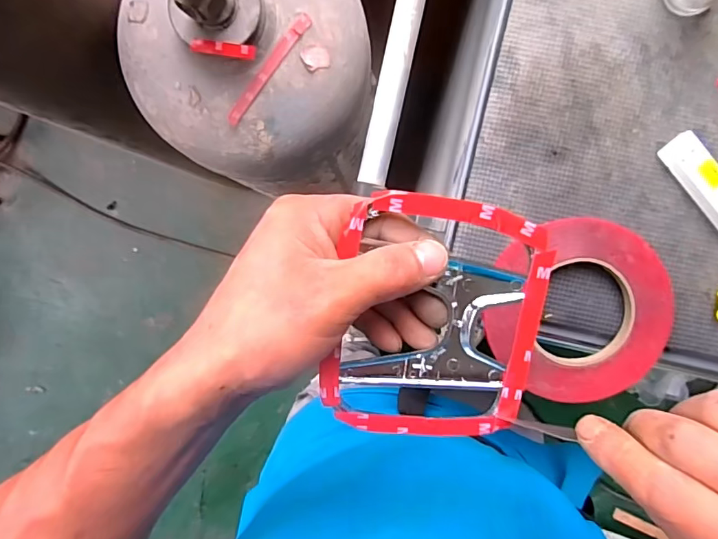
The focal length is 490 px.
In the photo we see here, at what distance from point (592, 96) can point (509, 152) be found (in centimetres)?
7.3

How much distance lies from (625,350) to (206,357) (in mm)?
304

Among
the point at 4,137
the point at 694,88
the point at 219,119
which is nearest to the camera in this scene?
the point at 694,88

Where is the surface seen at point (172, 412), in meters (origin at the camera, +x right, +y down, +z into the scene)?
(-0.081, 0.062, 0.217)

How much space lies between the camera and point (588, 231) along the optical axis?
35.6cm

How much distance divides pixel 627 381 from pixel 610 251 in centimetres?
9.8

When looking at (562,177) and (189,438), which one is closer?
(189,438)

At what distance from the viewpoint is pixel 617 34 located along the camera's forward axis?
355 mm

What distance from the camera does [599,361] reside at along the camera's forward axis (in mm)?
360

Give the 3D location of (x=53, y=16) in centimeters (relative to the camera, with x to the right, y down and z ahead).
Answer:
(-25.5, -21.2, 42.1)

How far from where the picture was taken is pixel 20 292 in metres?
1.405

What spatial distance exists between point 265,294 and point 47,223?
146.7 centimetres

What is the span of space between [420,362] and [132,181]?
134.0 centimetres

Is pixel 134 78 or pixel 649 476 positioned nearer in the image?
pixel 649 476

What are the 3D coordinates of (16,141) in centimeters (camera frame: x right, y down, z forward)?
(-92.7, -34.6, 136.7)

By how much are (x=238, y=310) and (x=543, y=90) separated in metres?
0.283

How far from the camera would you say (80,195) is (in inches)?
54.80

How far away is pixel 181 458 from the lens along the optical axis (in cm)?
24.6

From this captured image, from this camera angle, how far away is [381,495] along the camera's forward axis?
0.347 metres

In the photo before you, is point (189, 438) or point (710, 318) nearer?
point (189, 438)

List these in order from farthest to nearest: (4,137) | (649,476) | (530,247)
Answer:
1. (4,137)
2. (530,247)
3. (649,476)

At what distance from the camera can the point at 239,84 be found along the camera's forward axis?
452 millimetres

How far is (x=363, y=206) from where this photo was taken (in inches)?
8.88
